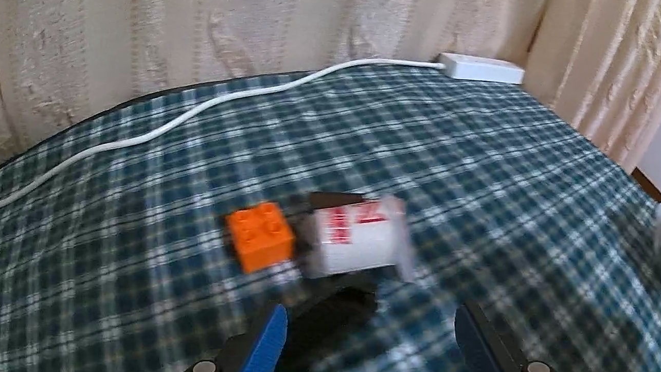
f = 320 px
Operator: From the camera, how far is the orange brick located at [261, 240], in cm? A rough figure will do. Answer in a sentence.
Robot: The z-distance from the camera to the orange brick located at [261, 240] is 17 cm.
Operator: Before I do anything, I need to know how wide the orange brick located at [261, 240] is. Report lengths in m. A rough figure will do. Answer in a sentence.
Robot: From the image, the width of the orange brick located at [261, 240] is estimated at 0.03 m.
